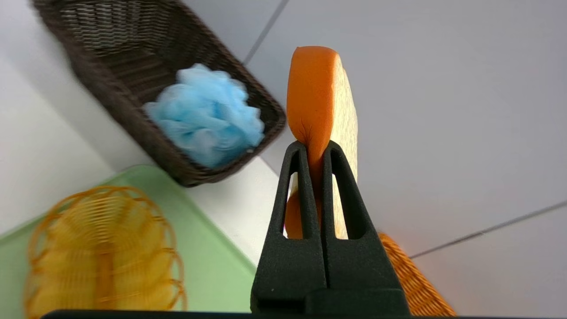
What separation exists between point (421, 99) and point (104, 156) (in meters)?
0.396

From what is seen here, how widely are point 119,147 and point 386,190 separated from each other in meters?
0.375

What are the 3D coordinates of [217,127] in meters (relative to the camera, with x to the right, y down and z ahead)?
(-0.077, -0.038, 0.324)

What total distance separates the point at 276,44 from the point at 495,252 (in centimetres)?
41.3

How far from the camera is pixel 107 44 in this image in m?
0.412

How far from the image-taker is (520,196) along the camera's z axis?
340mm

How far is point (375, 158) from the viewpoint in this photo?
0.409 meters

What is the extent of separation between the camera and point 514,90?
297 mm

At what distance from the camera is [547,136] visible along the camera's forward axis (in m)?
0.301

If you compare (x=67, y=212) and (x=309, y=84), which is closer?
(x=309, y=84)

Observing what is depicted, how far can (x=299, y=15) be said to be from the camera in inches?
14.45

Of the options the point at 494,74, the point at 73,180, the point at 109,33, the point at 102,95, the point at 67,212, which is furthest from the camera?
the point at 109,33

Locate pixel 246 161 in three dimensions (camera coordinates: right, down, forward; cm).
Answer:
(-4.8, 0.0, 34.5)

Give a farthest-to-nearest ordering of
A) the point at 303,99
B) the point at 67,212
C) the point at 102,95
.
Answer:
the point at 102,95, the point at 67,212, the point at 303,99

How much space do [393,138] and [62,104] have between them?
0.428m

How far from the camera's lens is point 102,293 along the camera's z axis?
0.880ft

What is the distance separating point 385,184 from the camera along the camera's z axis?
0.421 metres

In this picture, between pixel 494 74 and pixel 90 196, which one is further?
pixel 494 74

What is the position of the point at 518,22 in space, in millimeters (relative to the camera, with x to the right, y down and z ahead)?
(221, -132, 271)

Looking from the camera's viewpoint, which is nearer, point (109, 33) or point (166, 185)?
point (166, 185)

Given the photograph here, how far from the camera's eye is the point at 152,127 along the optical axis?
301 mm

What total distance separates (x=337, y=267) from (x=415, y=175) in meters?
0.361

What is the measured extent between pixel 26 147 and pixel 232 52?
0.935ft
